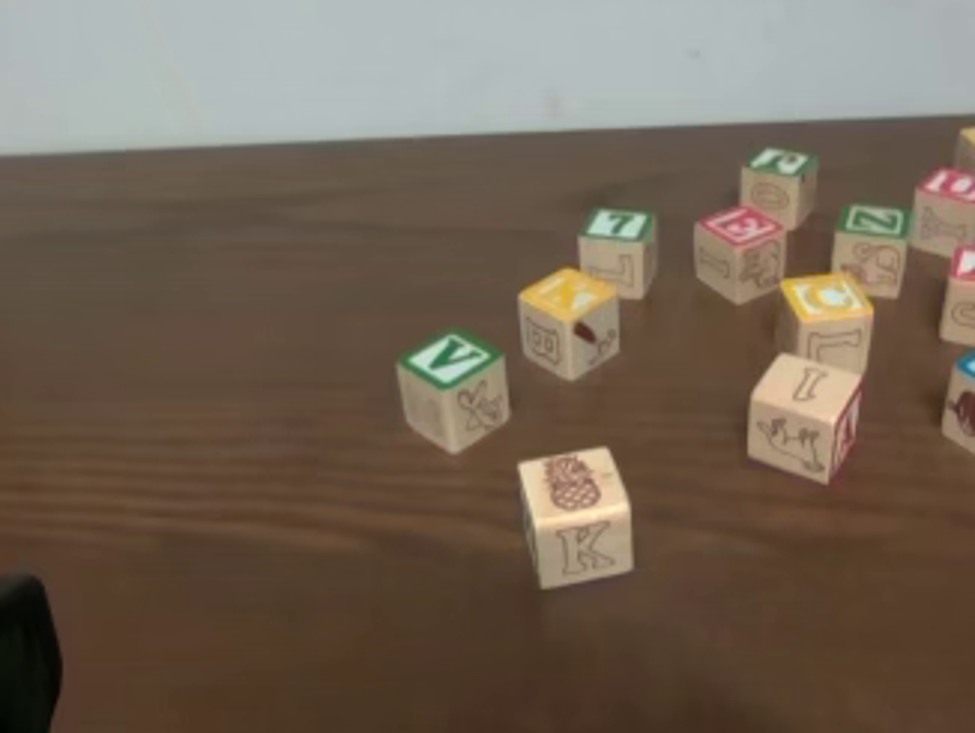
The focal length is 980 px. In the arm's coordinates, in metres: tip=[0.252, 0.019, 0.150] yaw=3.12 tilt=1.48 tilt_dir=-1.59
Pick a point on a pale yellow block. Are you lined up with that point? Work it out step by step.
Pale yellow block: pixel (803, 405)
Going straight down, the gripper lands: below the image
Offset right in the image ≈ 0.088 m
Offset up in the image ≈ 0.195 m
Image right, in the arm's axes = (cos(yaw), sin(yaw)) = (cos(3.12), sin(3.12)) = (-1.000, 0.022)
Image up, in the arm's axes = (-sin(yaw), cos(yaw)) = (-0.022, -1.000)
Move = offset right × image right + offset up × image up = 0.088 × (-1.000, 0.022) + 0.195 × (-0.022, -1.000) = (-0.092, -0.193) m
Goal = tip + move = (0.252, 0.019) + (-0.092, -0.193) = (0.160, -0.174) m
Distance to move = √((-0.092)² + (-0.193)²) = 0.214 m
Lined up (within 0.02 m)? 0.214 ≥ 0.02, so no
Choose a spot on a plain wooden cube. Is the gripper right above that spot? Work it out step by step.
Plain wooden cube: pixel (578, 519)
Going straight down, the gripper lands: below the image
Offset right in the image ≈ 0.011 m
Offset up in the image ≈ 0.150 m
Image right, in the arm's axes = (cos(yaw), sin(yaw)) = (cos(3.12), sin(3.12)) = (-1.000, 0.022)
Image up, in the arm's axes = (-sin(yaw), cos(yaw)) = (-0.022, -1.000)
Move = offset right × image right + offset up × image up = 0.011 × (-1.000, 0.022) + 0.150 × (-0.022, -1.000) = (-0.014, -0.150) m
Goal = tip + move = (0.252, 0.019) + (-0.014, -0.150) = (0.238, -0.131) m
Distance to move = √((-0.014)² + (-0.150)²) = 0.151 m
Lined up (within 0.02 m)? 0.151 ≥ 0.02, so no
